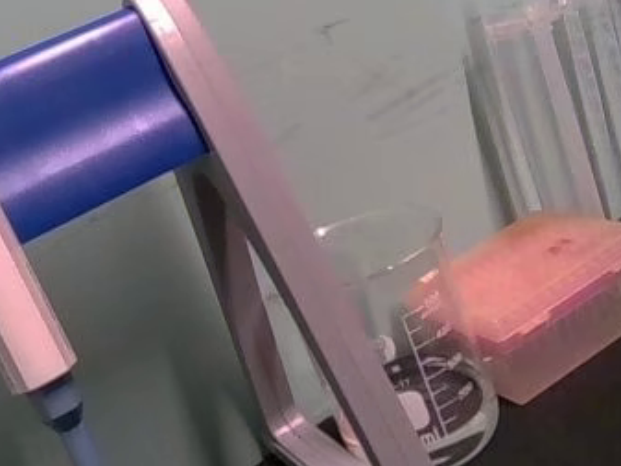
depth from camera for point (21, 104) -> Approximately 256 millimeters.
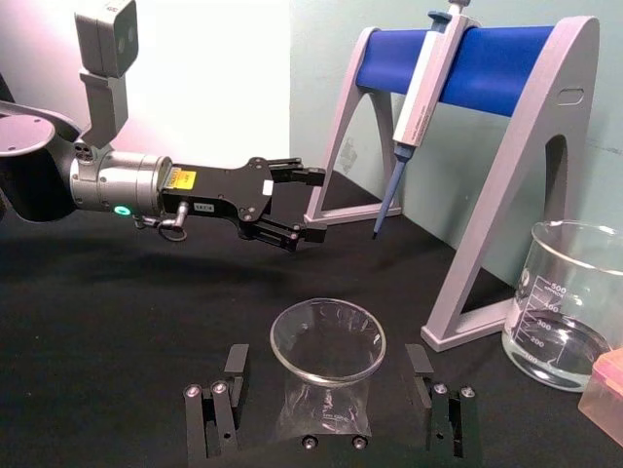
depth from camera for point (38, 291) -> Approximately 407 millimeters.
